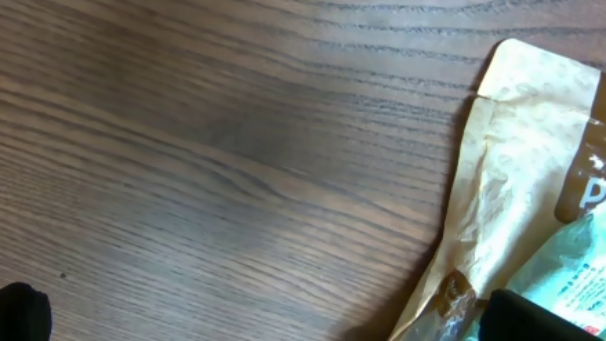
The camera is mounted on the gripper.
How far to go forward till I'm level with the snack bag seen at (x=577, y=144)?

Around 10.0 centimetres to go.

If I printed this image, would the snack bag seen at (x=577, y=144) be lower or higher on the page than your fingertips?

In the image, the snack bag seen at (x=577, y=144) appears higher than the fingertips.

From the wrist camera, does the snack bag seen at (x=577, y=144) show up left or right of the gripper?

Looks like right.

